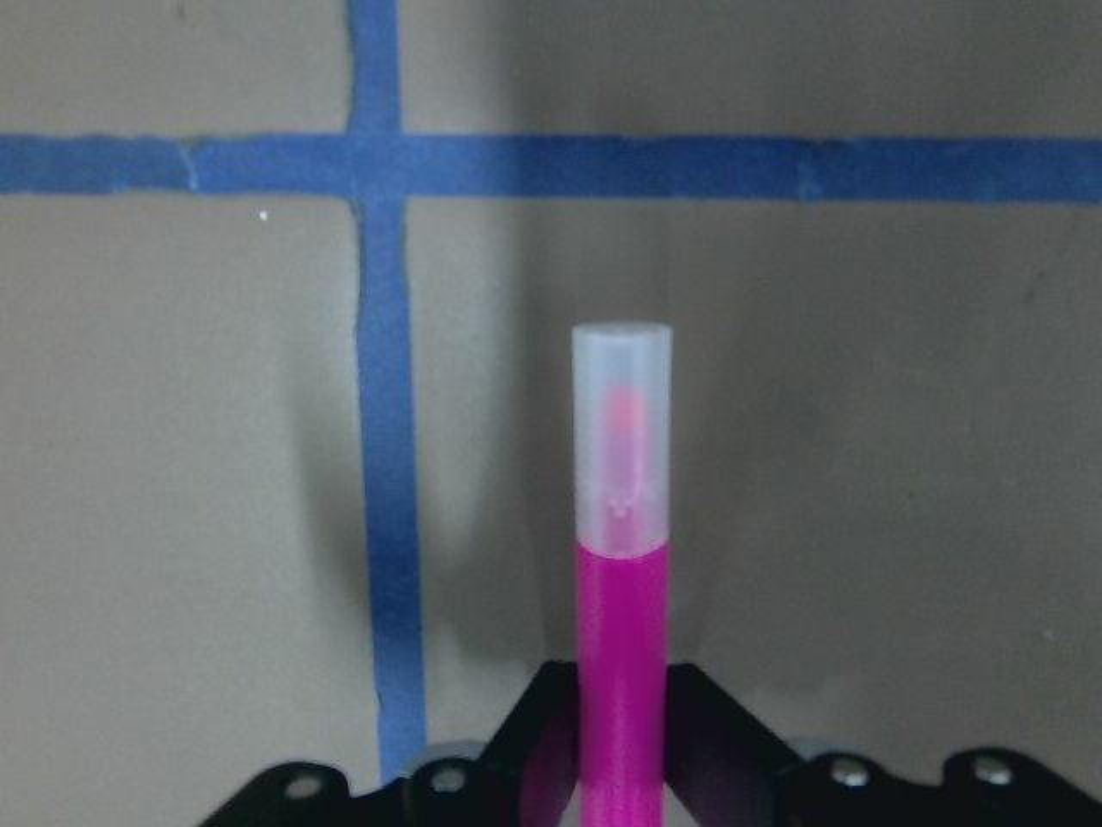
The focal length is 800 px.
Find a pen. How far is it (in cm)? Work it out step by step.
Location: (622, 357)
Endpoints: (577, 574), (667, 574)
Size in pixels = 667 - 577 = 90 px
Real size ~ 1.5 cm
Depth = focal length * real size / size in pixels = 800 * 1.5 / 90 = 13.3 cm
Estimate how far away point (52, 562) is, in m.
0.157
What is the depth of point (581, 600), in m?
0.136
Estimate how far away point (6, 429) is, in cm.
15.0
